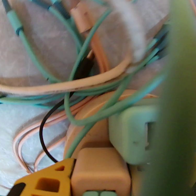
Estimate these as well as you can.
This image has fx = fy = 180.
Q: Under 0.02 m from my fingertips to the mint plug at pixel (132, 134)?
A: No
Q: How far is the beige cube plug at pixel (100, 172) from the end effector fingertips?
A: 3.0 cm
